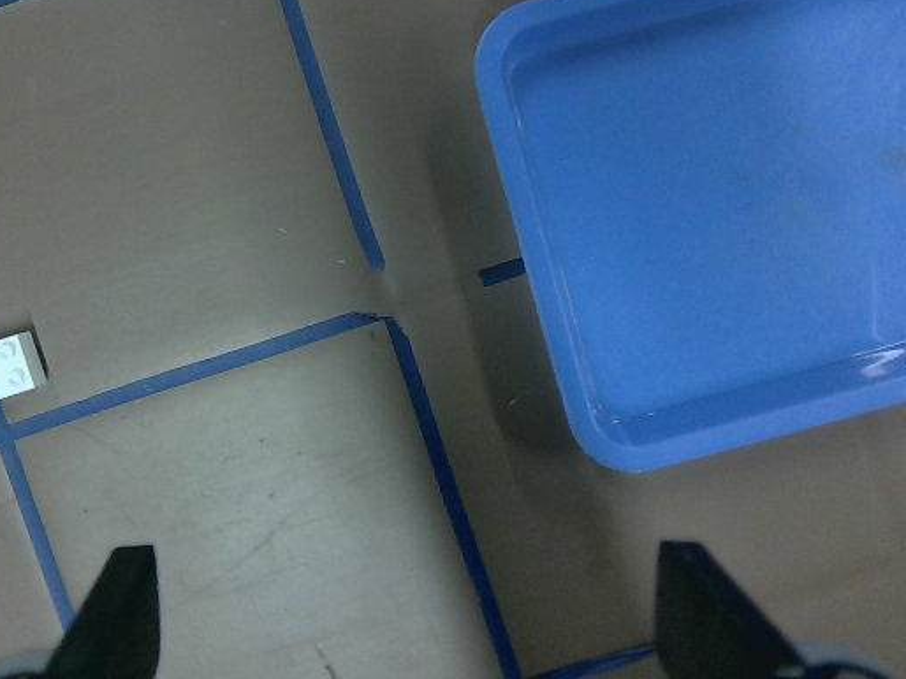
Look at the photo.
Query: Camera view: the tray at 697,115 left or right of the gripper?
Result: right
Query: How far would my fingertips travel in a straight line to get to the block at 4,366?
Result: around 38.2 centimeters
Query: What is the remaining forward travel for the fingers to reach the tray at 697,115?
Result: around 32.1 centimeters
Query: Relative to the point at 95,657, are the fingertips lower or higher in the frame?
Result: higher
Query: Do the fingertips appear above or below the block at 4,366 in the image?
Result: below
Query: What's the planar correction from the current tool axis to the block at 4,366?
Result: left 21.4 centimeters, down 3.8 centimeters
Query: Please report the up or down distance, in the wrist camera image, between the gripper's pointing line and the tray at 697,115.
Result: up 10.8 centimeters
